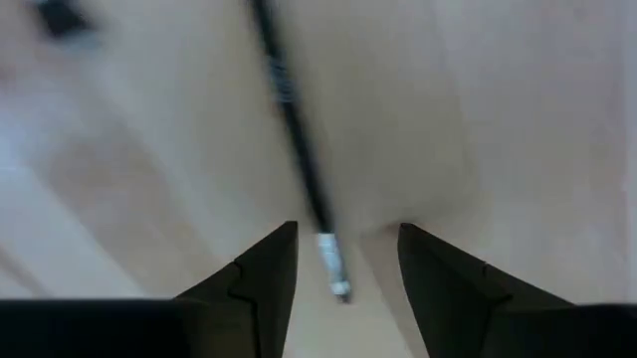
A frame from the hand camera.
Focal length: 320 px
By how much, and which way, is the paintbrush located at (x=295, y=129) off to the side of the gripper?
Probably 1.8 cm to the left.
